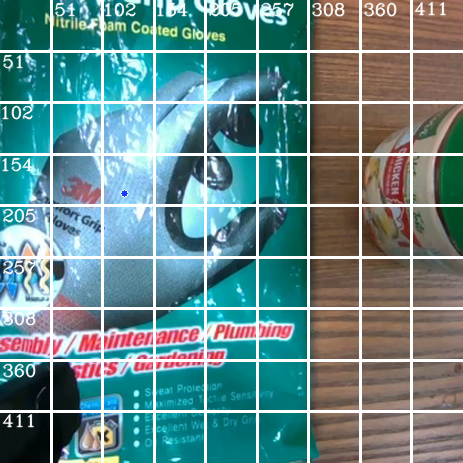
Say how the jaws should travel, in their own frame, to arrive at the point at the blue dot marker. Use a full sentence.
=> The displacement from the fingertips to the point at the blue dot marker in the end-effector frame is 6 centimeters to the left, 2 centimeters up and 8 centimeters forward.
